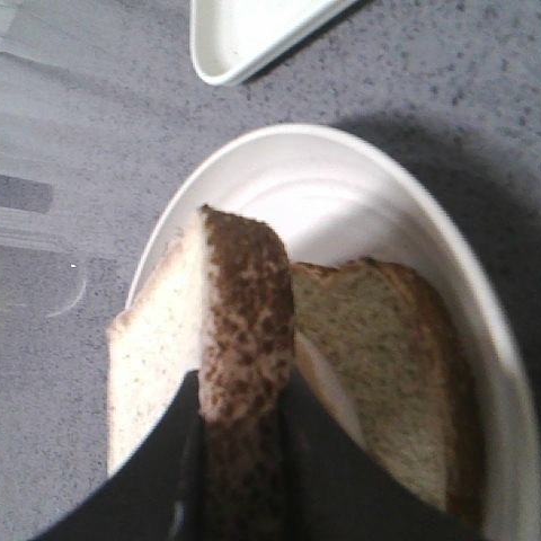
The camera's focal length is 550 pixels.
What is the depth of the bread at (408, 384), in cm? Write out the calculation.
True size ≈ 6.5 cm
Edge pixels: (342, 266), (480, 511)
Apparent size = √((480 - 342)² + (511 - 266)²) = 281 px
Distance from the camera = focal length × true size / apparent size = 550 × 6.5 / 281 = 12.7 cm
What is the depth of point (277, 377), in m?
0.10
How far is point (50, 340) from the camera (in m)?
0.41
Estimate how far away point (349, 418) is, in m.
0.14
